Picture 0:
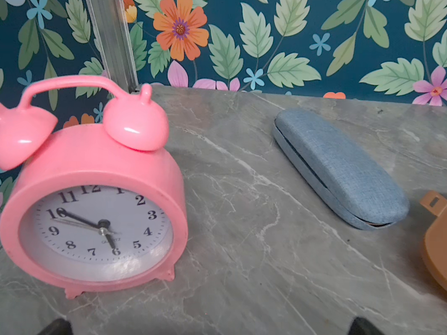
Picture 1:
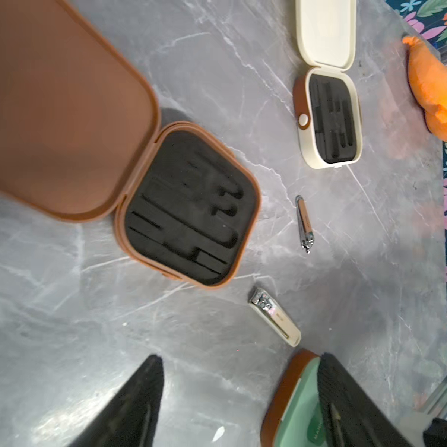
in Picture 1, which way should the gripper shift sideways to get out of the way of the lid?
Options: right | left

left

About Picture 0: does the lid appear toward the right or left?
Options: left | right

right

